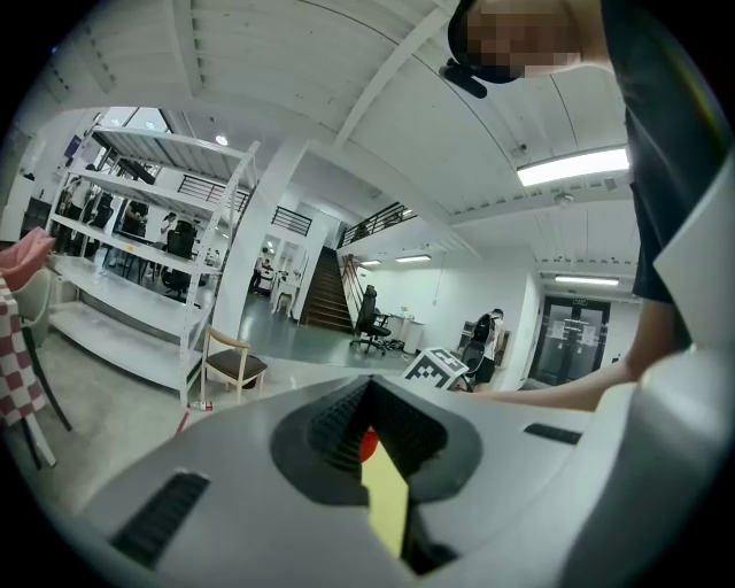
The spot at (x=423, y=303) is at a depth of 3.96 m.
Measured from the camera, the spot at (x=448, y=296) is 3.46 m away.
The spot at (x=295, y=308) and the spot at (x=405, y=339) are 2.49 m apart.
In this image, the depth of the spot at (x=434, y=296) is roughly 3.75 m.
The estimated depth of the spot at (x=295, y=308) from the camera is 3.38 m.
